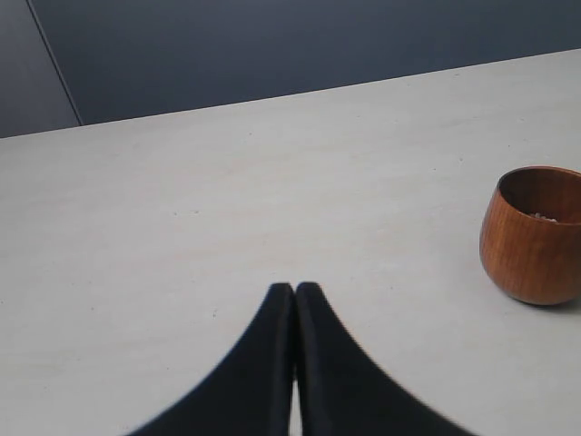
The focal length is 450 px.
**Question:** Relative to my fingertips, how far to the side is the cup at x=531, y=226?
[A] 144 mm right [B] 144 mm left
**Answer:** [A] 144 mm right

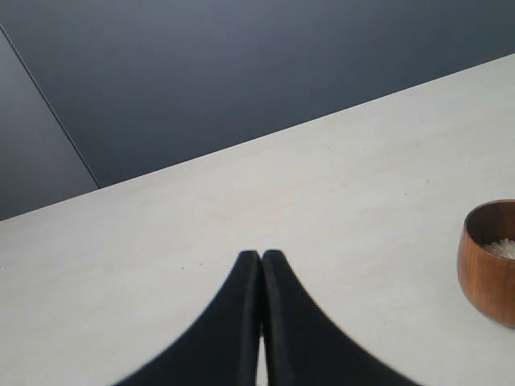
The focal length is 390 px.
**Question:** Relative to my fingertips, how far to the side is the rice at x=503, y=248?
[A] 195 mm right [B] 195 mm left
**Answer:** [A] 195 mm right

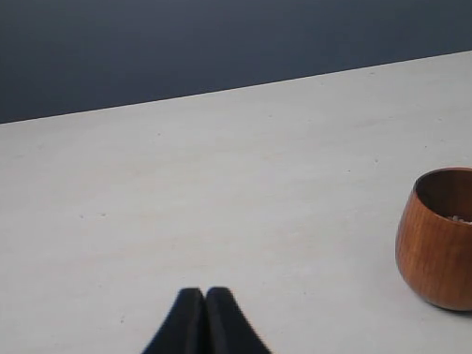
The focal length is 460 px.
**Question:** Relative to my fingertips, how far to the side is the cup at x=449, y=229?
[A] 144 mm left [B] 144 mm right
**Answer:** [B] 144 mm right

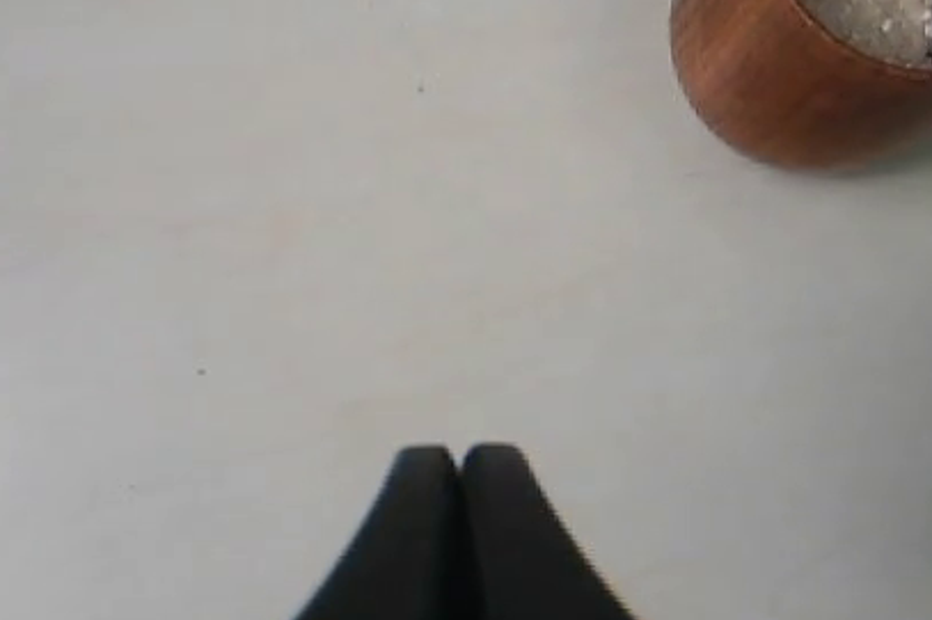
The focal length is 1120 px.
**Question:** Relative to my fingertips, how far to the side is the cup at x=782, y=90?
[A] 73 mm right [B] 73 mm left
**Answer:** [A] 73 mm right

